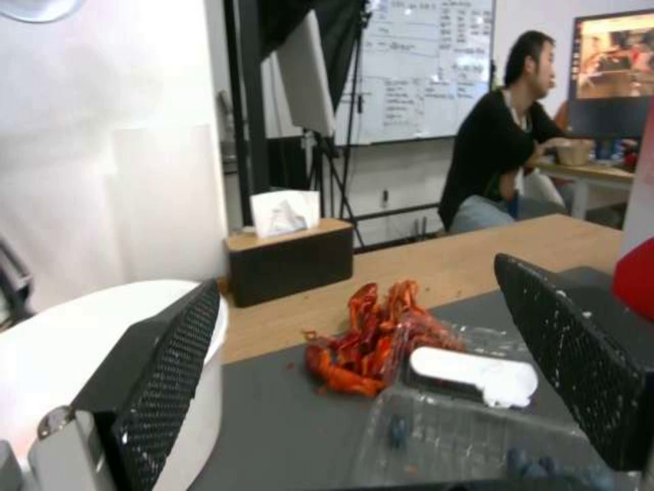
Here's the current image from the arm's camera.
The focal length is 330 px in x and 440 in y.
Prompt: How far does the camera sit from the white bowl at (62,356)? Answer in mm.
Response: Around 347 millimetres

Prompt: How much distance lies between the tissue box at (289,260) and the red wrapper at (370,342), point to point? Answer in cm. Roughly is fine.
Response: Around 21 centimetres

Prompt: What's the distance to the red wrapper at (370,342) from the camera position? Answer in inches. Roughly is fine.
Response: Around 16 inches

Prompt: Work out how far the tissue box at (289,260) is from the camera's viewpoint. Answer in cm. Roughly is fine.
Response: Around 56 centimetres

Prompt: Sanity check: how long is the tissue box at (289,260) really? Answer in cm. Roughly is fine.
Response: Around 23 centimetres

